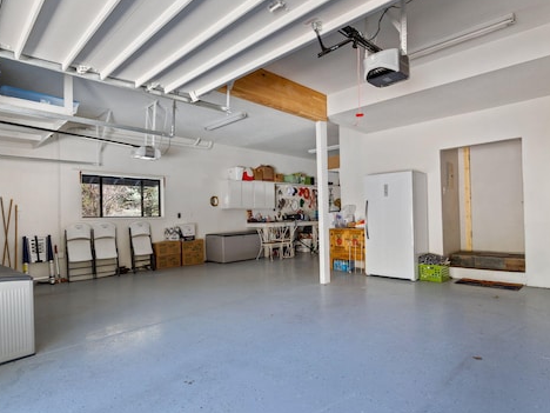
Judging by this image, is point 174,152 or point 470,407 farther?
point 174,152

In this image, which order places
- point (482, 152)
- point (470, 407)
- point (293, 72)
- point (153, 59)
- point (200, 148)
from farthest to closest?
point (200, 148)
point (482, 152)
point (293, 72)
point (153, 59)
point (470, 407)

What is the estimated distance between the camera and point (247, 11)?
254 centimetres

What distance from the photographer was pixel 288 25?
279 cm

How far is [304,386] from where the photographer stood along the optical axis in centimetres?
234

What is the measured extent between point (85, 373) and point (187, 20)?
114 inches

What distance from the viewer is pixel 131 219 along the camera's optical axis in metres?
7.31

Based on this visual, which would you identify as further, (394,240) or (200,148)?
(200,148)

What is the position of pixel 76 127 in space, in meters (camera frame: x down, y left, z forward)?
(-1.57, 3.96, 6.31)

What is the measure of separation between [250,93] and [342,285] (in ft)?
11.1

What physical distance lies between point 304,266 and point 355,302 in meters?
3.16

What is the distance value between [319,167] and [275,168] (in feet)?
16.0

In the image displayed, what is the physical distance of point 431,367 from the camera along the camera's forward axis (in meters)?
2.69

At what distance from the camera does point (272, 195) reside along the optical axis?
10016mm

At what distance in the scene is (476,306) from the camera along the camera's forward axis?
4.48 meters

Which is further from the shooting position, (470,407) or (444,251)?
(444,251)

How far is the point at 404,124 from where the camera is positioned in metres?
6.72

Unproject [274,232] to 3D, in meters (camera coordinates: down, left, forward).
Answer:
(0.76, 0.07, 9.76)

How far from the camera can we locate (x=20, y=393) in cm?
211

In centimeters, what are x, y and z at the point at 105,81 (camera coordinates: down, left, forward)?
(-136, 187, 352)

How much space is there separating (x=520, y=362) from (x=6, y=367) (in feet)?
13.5

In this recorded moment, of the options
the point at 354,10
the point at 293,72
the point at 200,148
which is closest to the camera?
the point at 354,10

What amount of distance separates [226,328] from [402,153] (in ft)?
16.6
